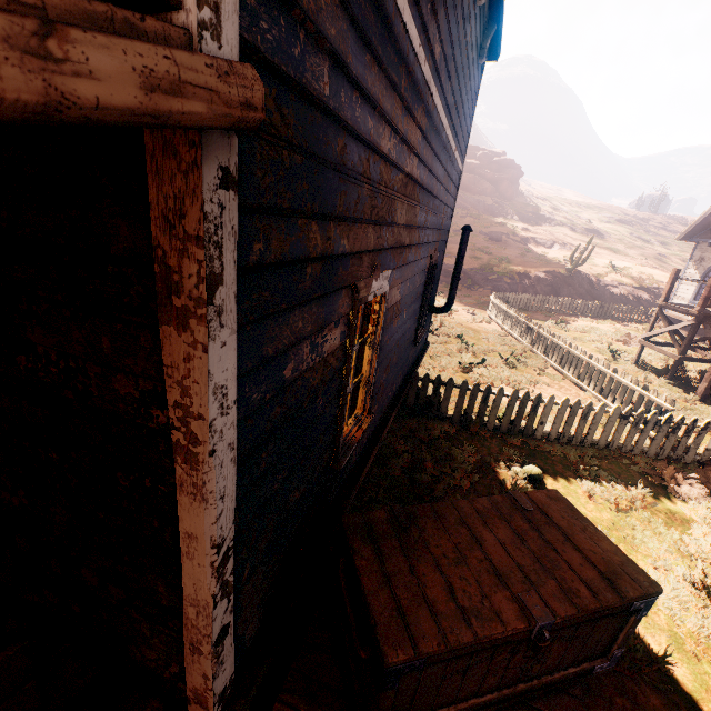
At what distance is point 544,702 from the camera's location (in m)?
2.49

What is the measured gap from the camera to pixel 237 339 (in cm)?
138

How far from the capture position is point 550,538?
2.71 metres

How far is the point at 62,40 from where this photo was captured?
0.52 m

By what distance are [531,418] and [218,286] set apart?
7.52 m

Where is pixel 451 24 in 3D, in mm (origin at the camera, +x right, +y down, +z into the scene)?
(964, -3314, 3564)

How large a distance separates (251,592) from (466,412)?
6.11 m

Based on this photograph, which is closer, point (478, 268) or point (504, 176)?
point (478, 268)

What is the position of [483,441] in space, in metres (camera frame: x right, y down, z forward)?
(2.61, 1.75, 7.22)

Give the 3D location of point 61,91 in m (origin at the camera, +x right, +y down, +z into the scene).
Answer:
(-0.43, -0.39, 0.53)

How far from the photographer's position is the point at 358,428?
143 inches

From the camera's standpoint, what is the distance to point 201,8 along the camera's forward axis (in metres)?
0.87

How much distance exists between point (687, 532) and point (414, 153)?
7.08 m

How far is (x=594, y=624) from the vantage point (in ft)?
7.88

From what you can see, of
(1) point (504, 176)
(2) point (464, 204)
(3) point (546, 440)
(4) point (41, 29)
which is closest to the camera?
(4) point (41, 29)

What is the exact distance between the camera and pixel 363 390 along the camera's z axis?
150 inches

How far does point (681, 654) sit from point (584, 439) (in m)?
4.07

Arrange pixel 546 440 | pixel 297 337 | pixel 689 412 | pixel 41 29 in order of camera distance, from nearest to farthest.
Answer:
pixel 41 29, pixel 297 337, pixel 546 440, pixel 689 412

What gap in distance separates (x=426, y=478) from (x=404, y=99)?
5148 millimetres

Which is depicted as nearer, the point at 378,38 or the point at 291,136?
the point at 291,136

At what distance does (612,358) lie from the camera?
13.5m

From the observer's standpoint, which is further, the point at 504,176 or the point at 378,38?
the point at 504,176

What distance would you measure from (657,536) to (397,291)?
5646mm
